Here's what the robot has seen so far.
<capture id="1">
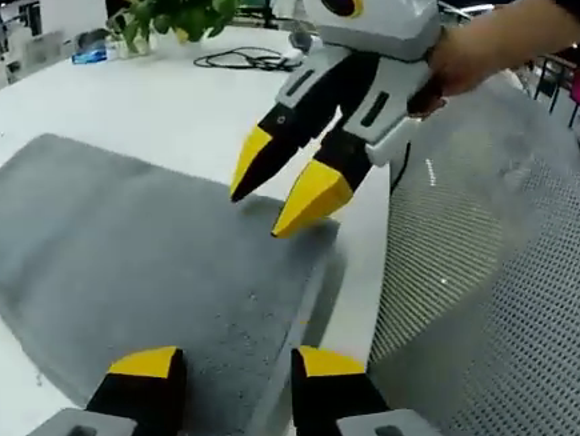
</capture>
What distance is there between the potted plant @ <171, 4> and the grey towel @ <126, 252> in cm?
68.5cm.

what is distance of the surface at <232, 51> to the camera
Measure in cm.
74.0cm.

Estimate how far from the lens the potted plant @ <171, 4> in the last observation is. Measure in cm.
51.2cm.

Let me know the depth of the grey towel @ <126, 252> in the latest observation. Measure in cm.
15.9cm.

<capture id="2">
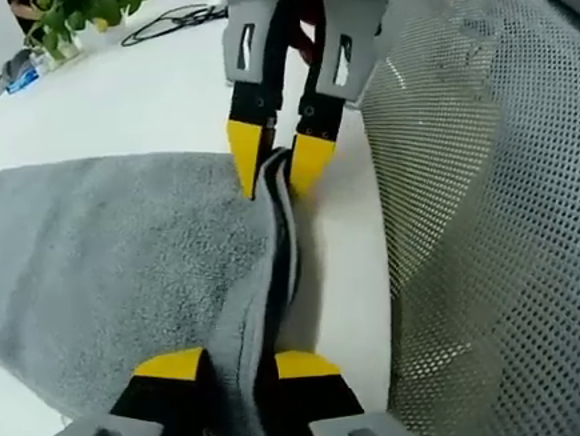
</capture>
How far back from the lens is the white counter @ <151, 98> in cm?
28.4cm.

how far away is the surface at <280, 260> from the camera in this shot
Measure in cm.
13.6cm.

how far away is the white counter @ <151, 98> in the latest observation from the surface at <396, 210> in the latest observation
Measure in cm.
28.9cm.

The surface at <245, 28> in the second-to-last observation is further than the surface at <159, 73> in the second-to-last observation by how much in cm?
88.5cm.

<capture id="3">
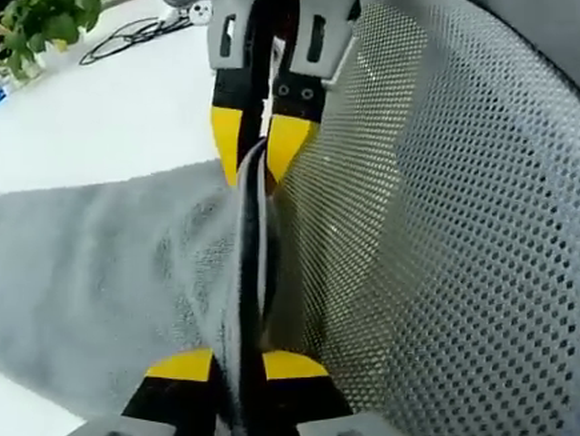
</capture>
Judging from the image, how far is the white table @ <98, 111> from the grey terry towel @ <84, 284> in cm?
28.2cm.

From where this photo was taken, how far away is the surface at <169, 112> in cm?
29.7cm.

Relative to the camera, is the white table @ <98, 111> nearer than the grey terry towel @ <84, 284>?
No.

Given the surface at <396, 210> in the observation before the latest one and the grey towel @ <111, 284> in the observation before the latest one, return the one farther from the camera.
The surface at <396, 210> in the observation before the latest one.

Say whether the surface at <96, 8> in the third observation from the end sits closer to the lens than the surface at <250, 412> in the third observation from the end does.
No.

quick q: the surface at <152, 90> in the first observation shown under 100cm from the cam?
Yes.

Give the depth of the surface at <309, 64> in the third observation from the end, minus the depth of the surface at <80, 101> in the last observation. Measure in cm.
-16.6cm.

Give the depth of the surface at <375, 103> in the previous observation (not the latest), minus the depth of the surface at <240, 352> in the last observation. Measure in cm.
14.3cm.

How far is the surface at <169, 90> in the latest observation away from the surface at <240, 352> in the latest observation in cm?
34.9cm.

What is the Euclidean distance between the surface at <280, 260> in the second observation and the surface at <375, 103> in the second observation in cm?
18.6cm.

